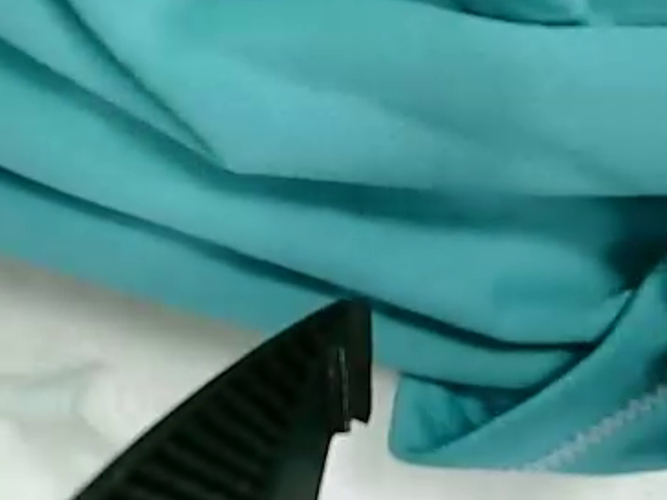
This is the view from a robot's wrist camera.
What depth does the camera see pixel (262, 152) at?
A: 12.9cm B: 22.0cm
A

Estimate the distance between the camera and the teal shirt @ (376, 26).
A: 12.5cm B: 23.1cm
A

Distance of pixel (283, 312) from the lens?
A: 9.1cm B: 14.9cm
B

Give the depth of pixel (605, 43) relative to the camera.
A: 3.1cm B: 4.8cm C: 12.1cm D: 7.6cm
C

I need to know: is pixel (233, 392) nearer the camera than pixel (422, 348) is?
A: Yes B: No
A

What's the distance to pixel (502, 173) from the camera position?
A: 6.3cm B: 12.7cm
B

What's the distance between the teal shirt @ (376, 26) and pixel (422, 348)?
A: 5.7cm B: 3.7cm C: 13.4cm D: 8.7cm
A

